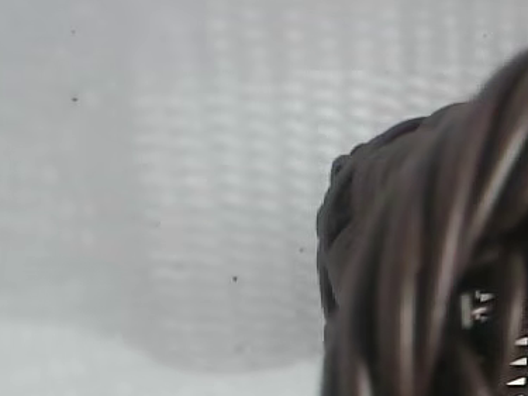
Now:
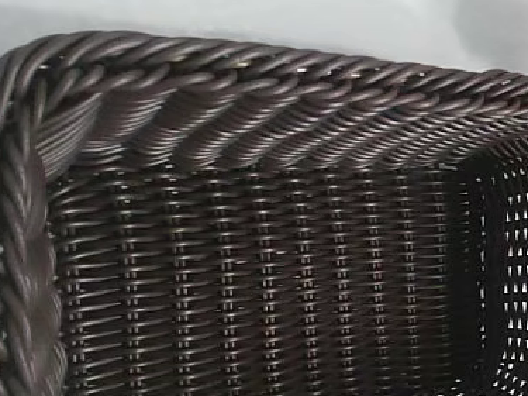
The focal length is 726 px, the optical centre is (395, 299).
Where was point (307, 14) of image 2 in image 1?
out of view
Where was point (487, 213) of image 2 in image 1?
out of view
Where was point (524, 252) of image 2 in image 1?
out of view
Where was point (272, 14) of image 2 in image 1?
out of view
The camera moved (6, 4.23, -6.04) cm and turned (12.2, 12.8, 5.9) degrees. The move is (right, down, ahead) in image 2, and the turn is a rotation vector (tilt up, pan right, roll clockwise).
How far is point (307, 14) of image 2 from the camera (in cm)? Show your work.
Match in image 1: out of view, so can't triangulate
Estimated depth ≈ 34.9 cm
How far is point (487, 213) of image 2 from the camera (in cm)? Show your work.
Match in image 1: out of view, so can't triangulate
Estimated depth ≈ 39.9 cm
